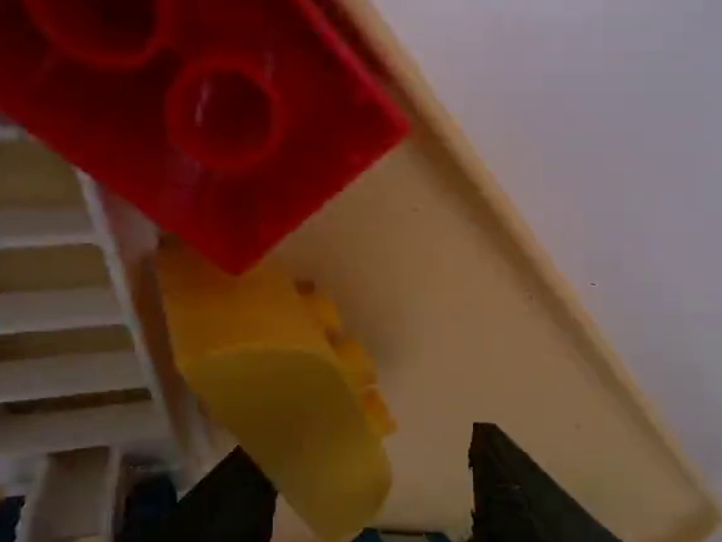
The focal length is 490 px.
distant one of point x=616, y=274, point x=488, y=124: point x=616, y=274
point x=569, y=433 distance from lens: 16 cm
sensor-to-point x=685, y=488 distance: 21 cm
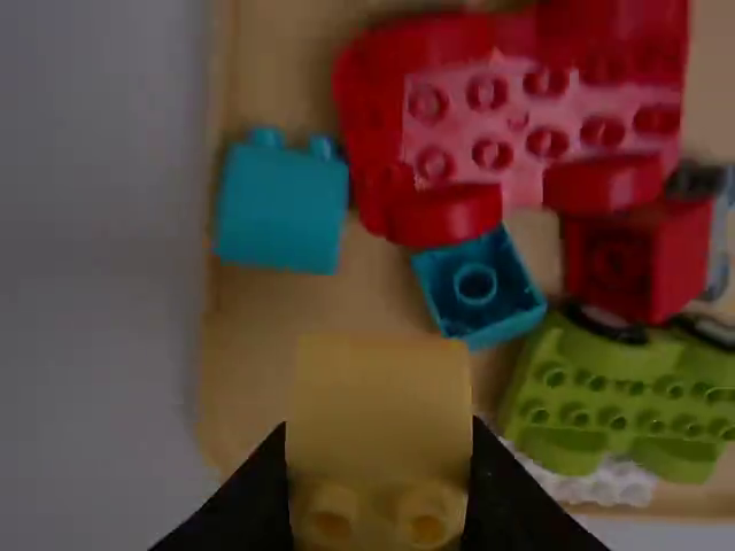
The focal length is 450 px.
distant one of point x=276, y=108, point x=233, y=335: point x=233, y=335
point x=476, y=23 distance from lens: 11 cm
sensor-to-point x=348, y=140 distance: 12 cm
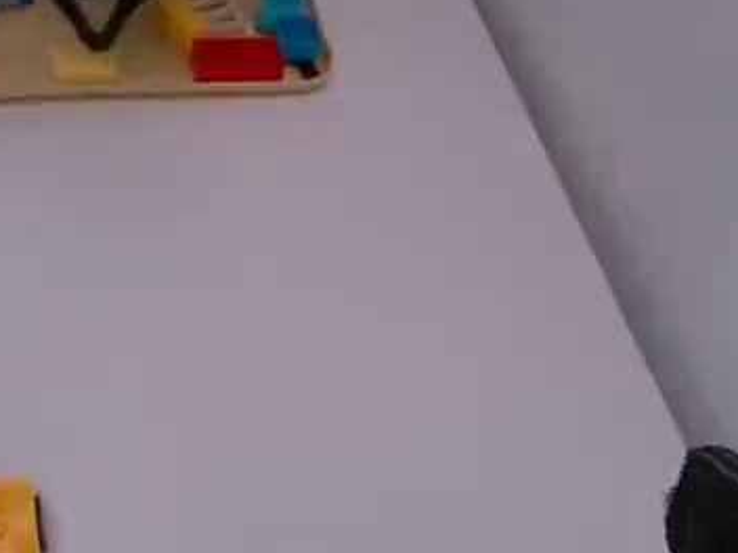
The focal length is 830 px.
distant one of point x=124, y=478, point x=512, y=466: point x=512, y=466
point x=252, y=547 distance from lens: 43 cm
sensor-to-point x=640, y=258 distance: 59 cm
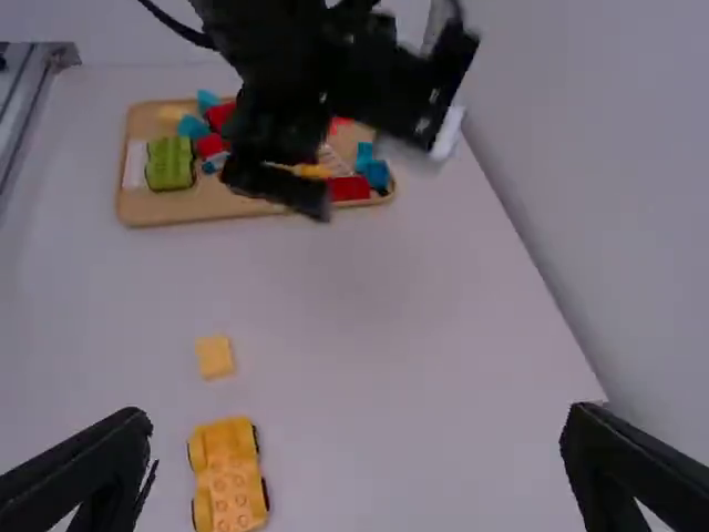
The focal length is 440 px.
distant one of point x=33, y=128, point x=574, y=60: point x=33, y=128
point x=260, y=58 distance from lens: 21 cm
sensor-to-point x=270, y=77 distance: 22 cm
